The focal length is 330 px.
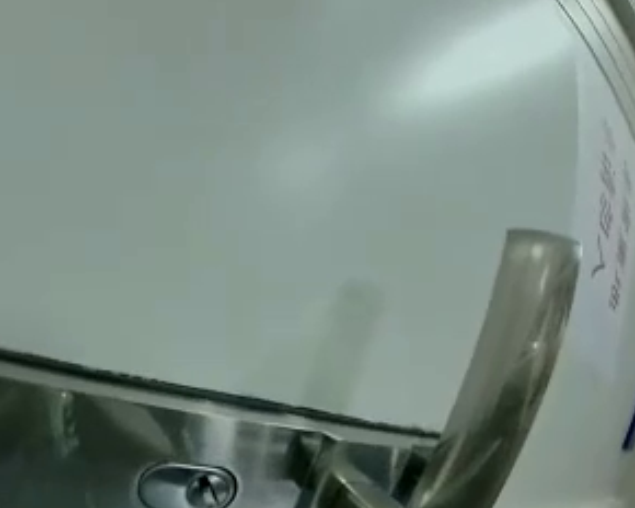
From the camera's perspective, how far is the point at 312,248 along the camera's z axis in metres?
0.13

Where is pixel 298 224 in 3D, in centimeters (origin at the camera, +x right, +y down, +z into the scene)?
(-0.7, -1.1, 12.9)

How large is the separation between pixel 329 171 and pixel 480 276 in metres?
0.11

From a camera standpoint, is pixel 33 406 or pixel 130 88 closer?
pixel 33 406

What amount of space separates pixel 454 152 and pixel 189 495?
0.20 metres

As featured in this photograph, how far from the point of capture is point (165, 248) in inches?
4.04

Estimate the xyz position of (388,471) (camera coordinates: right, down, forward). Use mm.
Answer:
(37, 94, 129)

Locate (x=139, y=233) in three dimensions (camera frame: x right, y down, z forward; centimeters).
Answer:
(-5.6, -0.9, 9.9)

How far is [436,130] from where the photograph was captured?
173mm

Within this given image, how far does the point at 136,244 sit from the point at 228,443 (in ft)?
0.25

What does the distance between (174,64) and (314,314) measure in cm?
10.5

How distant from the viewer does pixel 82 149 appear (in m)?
0.09

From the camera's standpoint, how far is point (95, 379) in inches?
3.29

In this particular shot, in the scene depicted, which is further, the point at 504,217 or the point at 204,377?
the point at 504,217

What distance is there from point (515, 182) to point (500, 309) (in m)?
0.14

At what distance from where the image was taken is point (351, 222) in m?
0.14

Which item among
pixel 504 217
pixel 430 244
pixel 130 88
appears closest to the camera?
pixel 130 88

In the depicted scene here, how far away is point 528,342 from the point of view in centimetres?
9.2

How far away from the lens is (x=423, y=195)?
164 mm

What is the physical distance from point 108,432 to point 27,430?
0.089 feet

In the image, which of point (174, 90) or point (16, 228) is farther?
point (174, 90)

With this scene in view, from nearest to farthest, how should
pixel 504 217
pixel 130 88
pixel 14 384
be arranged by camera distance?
pixel 14 384 → pixel 130 88 → pixel 504 217

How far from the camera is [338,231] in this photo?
0.14m
